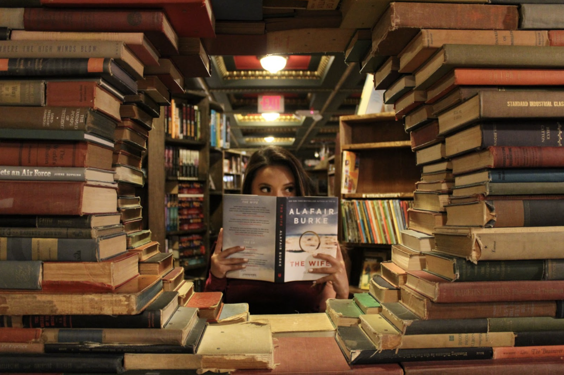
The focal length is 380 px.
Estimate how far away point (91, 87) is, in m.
0.552
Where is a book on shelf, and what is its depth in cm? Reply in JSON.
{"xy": [373, 355], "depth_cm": 58.1}
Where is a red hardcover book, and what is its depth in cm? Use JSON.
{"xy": [106, 23], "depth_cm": 56.8}
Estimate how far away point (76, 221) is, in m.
0.552
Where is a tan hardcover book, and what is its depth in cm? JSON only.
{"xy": [473, 308], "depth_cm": 59.5}
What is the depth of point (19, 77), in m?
0.568
